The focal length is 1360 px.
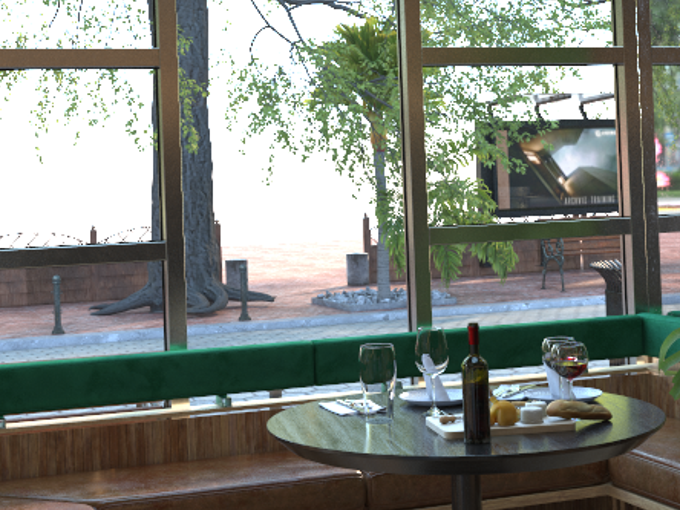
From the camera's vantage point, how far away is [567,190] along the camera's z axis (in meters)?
5.53

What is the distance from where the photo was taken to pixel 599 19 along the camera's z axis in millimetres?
5553

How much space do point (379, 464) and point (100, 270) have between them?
72.2 inches

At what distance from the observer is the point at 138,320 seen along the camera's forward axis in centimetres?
494

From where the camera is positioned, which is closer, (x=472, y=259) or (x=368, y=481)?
(x=368, y=481)

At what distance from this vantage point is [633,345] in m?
5.42

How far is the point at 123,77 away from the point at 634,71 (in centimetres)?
211

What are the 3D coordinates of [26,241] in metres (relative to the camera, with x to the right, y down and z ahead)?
(-1.10, -0.05, 4.79)

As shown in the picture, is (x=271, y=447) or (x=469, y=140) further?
(x=469, y=140)

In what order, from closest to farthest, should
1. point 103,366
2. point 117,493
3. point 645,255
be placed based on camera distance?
point 117,493
point 103,366
point 645,255

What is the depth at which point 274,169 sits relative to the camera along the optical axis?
510cm

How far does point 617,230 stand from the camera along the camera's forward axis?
18.2 feet

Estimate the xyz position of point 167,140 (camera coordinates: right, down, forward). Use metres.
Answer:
(-0.62, -0.42, 4.89)

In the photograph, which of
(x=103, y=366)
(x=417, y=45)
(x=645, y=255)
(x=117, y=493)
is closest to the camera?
(x=117, y=493)

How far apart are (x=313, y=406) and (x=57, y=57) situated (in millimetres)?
1602

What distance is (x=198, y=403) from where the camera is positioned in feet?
16.5

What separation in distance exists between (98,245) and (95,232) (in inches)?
2.9

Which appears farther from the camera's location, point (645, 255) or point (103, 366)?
point (645, 255)

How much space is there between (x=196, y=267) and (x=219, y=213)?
214mm

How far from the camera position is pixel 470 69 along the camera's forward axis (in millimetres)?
5359

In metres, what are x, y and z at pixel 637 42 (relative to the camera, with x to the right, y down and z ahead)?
(1.22, -0.88, 5.55)

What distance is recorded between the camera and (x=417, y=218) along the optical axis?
17.2 ft

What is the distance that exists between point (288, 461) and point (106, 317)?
0.84 metres
